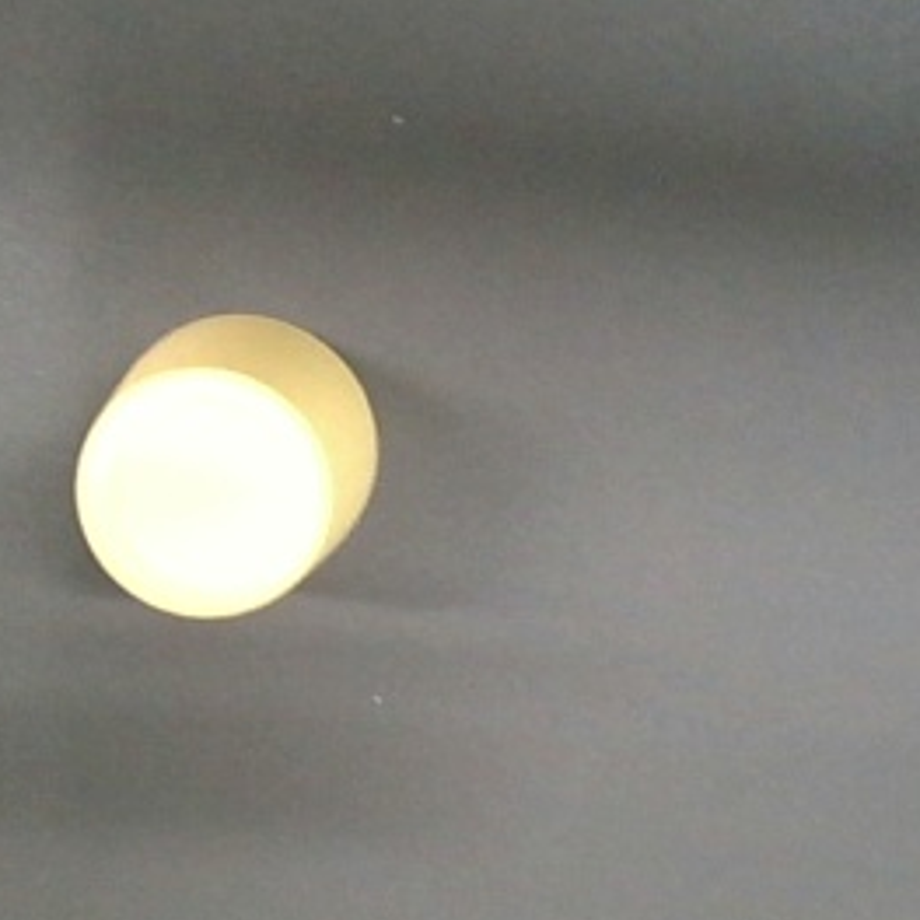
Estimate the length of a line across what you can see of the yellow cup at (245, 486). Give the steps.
Real span ≈ 6.2 cm
Opposite edges: (129, 370), (319, 561)
Apparent span = √((319 - 129)² + (561 - 370)²) = 269 px
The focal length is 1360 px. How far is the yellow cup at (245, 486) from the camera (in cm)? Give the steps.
Depth = focal length · real span / apparent span = 1360 · 6.2 / 269 = 31.3 cm
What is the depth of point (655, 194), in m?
0.378
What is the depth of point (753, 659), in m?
0.400
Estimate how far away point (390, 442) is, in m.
0.389
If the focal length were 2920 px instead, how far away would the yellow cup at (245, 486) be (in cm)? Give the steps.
Depth = focal length · real span / apparent span = 2920 · 6.2 / 269 = 67.3 cm
